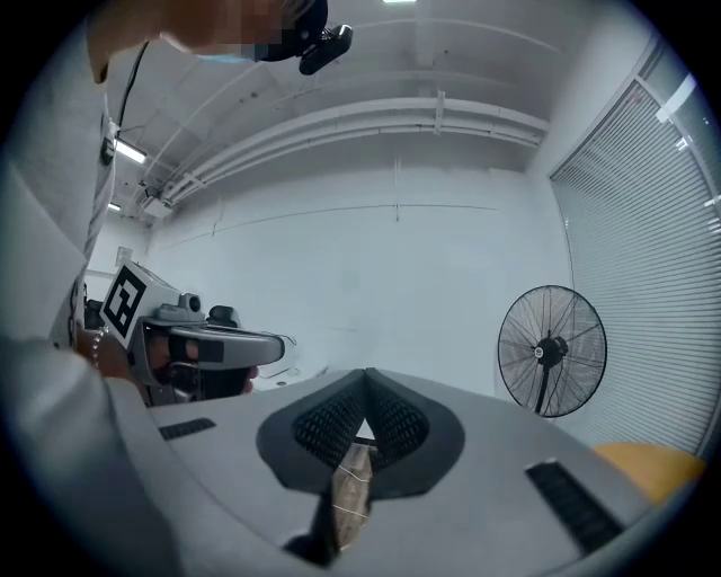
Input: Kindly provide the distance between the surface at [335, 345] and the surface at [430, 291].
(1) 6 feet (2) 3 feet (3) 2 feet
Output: 2
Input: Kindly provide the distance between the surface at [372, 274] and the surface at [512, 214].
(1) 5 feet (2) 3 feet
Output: 1
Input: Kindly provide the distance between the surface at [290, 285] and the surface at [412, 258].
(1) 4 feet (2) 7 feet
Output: 1
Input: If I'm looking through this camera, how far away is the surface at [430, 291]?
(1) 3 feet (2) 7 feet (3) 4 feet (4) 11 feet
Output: 3
